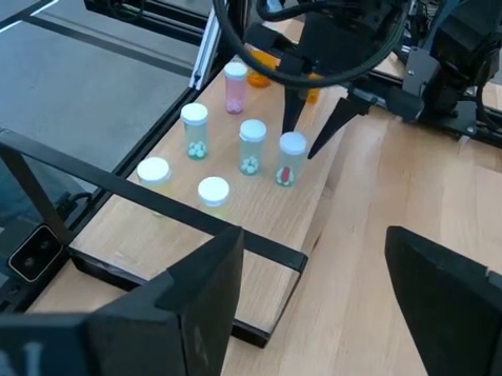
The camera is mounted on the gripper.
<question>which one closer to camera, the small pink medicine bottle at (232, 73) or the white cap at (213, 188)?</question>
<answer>the white cap</answer>
